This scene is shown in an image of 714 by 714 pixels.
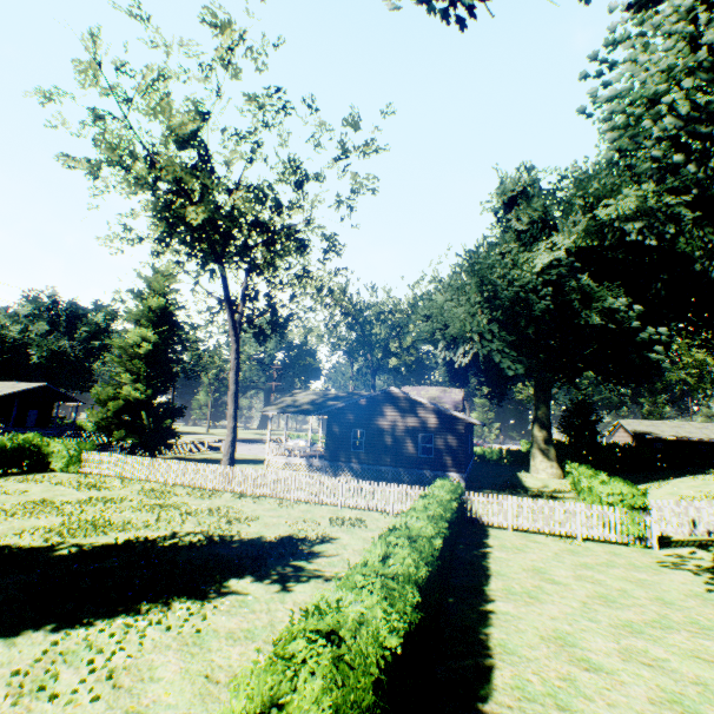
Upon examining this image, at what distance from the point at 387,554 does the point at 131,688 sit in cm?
426

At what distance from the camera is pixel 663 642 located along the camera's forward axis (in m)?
7.57

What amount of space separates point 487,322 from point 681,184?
1604cm

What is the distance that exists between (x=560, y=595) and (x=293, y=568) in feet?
22.9

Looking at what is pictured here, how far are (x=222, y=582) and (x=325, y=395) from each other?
24209 mm

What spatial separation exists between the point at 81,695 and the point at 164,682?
106 centimetres

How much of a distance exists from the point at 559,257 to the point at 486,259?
4.45 metres

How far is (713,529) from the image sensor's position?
43.7 feet

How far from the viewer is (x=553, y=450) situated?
3121cm

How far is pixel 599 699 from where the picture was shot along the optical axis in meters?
5.86

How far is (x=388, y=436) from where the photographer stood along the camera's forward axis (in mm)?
27165

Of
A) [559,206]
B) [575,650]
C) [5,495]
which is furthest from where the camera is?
[559,206]

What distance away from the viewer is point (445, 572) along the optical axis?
941 centimetres

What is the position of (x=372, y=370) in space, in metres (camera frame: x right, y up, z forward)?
(2.18, -1.79, 49.70)

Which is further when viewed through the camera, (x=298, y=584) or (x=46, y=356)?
(x=46, y=356)

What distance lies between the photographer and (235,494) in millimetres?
19753

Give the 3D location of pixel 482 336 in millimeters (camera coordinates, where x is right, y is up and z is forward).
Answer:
(10592, 1732, 31416)

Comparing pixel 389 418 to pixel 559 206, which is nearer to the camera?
pixel 389 418

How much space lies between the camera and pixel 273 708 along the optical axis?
3063 millimetres

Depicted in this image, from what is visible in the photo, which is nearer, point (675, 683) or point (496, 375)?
point (675, 683)

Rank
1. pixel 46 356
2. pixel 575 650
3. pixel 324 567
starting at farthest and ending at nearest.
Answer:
pixel 46 356, pixel 324 567, pixel 575 650

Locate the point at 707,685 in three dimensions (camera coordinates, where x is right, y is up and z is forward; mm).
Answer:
(5959, -5569, 6312)

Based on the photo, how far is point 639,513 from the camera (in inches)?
555
